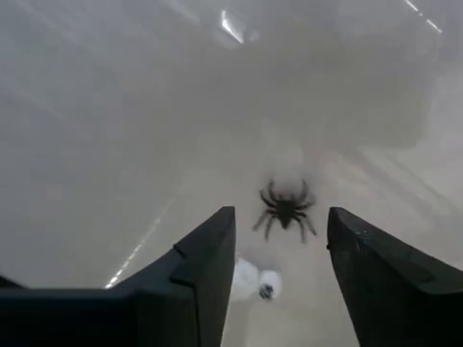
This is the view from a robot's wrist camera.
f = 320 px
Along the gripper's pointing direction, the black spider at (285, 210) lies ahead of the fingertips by thirty-one millimetres.
